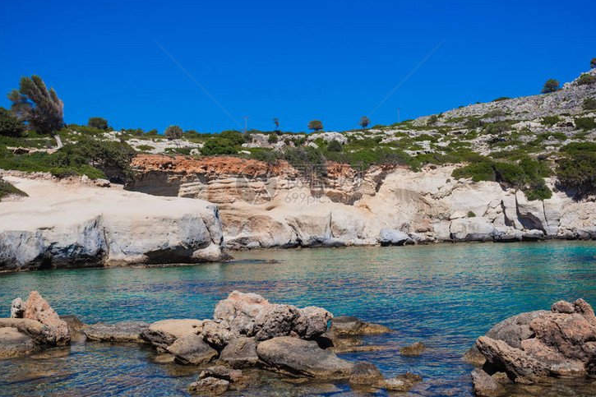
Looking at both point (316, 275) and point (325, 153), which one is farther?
point (325, 153)

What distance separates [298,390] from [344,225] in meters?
34.9

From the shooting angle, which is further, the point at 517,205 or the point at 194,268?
the point at 517,205

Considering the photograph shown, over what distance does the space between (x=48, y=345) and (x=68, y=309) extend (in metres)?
4.45

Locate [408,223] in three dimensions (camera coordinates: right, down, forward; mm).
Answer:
(11137, 2463, 46247)

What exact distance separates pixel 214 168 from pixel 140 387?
34.2m

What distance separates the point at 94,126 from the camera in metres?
77.5

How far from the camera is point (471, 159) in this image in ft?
174

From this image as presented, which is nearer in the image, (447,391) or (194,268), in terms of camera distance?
(447,391)

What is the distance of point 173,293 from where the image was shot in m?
18.2

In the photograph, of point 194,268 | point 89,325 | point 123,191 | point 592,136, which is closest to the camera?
point 89,325

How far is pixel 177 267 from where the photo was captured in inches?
1098

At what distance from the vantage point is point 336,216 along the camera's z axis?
42.6m

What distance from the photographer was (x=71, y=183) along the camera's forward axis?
109 feet

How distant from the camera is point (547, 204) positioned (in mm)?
44499

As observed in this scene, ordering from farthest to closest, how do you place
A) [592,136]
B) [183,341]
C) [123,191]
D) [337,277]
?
[592,136], [123,191], [337,277], [183,341]

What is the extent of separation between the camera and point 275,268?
25735 mm

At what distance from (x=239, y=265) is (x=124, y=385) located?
19.9 meters

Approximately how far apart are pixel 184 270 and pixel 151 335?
15414 millimetres

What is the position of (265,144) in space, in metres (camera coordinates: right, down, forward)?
(-5.04, -8.34, 70.49)

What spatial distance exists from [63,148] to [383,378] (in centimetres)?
4028

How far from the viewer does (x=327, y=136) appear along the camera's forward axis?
7311 cm

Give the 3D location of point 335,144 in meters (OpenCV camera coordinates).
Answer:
(4.98, -7.15, 60.40)
